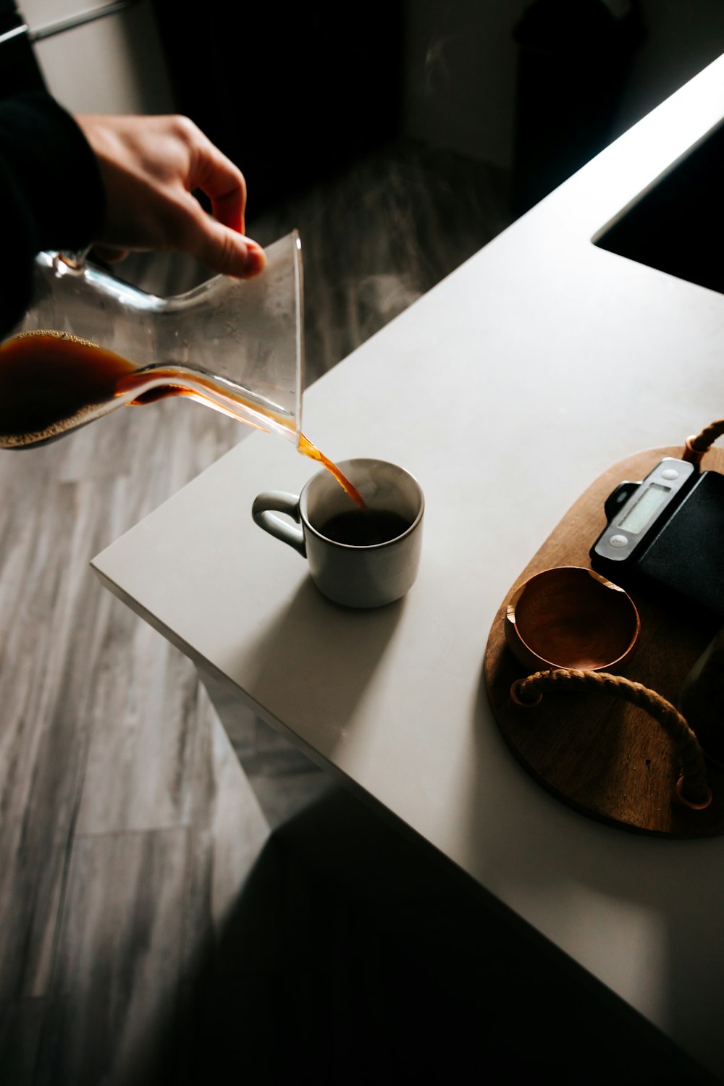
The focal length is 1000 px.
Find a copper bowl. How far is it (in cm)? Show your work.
Pixel: (571, 621)
Opposite edges: (504, 618), (639, 625)
Span in the image = √((639 - 504)² + (625 - 618)²) = 135 px
Actual span ≈ 9.5 cm
Distance = focal length · actual span / span in the image = 1000 · 9.5 / 135 = 70.4 cm
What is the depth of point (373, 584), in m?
0.725
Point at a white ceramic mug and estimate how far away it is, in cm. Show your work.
Pixel: (341, 557)
Opposite edges: (258, 497), (419, 560)
Span in the image = √((419 - 258)² + (560 - 497)²) = 173 px
Actual span ≈ 12.6 cm
Distance = focal length · actual span / span in the image = 1000 · 12.6 / 173 = 72.8 cm
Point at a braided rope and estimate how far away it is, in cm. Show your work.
Pixel: (637, 699)
Opposite edges: (535, 672), (704, 768)
Span in the image = √((704 - 535)² + (768 - 672)²) = 194 px
Actual span ≈ 11.9 cm
Distance = focal length · actual span / span in the image = 1000 · 11.9 / 194 = 61.3 cm
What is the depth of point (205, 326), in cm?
66.8
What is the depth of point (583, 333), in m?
0.957
